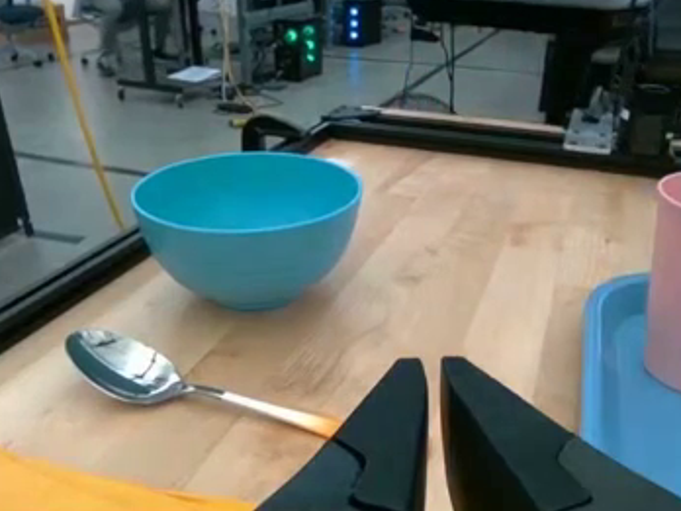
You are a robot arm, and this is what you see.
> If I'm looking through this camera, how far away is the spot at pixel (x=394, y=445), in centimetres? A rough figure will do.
7 cm.
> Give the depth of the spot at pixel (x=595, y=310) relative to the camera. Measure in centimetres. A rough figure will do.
39 cm.
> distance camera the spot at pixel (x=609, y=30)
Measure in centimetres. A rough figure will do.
127 cm.
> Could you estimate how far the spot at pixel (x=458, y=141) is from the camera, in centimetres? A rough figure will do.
79 cm.
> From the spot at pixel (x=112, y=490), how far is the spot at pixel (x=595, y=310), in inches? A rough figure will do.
12 in.
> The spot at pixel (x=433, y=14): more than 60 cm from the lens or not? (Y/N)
Y.
